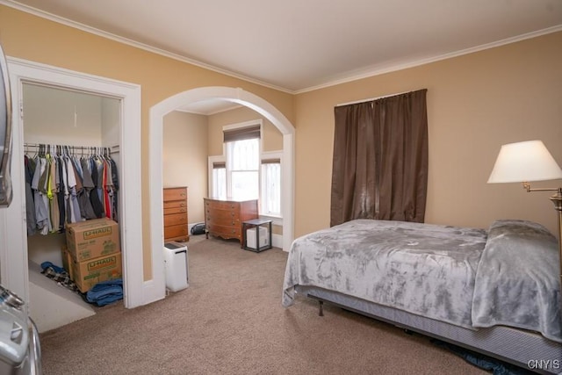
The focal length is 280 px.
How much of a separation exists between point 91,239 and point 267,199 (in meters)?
2.93

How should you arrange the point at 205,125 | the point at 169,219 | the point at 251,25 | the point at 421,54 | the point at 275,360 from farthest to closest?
1. the point at 205,125
2. the point at 169,219
3. the point at 421,54
4. the point at 251,25
5. the point at 275,360

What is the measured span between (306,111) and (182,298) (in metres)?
3.25

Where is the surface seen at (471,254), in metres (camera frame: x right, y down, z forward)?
(1.37, 0.48, 1.99)

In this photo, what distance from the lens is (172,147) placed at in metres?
5.82

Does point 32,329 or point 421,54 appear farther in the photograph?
point 421,54

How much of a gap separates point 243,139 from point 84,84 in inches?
130

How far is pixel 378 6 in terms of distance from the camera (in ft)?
7.42

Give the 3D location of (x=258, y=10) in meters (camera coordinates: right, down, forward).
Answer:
(-0.19, -1.47, 2.31)

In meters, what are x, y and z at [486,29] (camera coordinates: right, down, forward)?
(1.96, -1.51, 2.65)

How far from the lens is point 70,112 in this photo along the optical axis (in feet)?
12.7

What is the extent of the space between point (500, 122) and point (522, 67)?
56 centimetres

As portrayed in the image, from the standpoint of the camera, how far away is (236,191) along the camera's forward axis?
602 cm

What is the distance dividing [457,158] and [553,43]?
4.33 feet

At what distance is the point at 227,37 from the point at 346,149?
7.08 ft

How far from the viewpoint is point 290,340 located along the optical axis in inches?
87.4

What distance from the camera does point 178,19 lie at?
2.44 metres

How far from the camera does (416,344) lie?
2129 millimetres

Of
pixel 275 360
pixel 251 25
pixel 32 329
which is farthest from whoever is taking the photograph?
pixel 251 25

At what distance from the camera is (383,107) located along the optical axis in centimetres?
365

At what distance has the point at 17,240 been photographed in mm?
2176

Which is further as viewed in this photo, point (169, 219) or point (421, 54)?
point (169, 219)

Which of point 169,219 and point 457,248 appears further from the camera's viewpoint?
point 169,219
